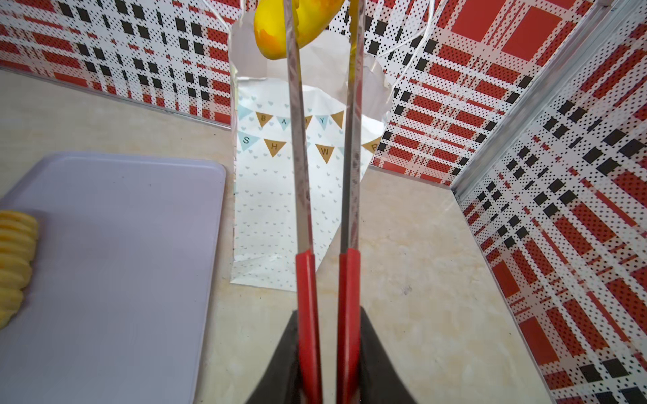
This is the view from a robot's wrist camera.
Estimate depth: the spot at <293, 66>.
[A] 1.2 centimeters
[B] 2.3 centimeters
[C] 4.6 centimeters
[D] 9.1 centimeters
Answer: D
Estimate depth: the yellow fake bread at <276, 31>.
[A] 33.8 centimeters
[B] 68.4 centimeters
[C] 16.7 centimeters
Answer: C
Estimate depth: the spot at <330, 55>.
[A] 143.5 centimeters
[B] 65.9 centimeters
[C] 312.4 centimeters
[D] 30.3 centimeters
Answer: D
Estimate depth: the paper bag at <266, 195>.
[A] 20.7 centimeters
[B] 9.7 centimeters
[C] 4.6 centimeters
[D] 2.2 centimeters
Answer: A
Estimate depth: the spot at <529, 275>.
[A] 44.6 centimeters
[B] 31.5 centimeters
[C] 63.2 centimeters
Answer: A
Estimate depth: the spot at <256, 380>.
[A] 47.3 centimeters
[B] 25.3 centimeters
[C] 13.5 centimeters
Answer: B
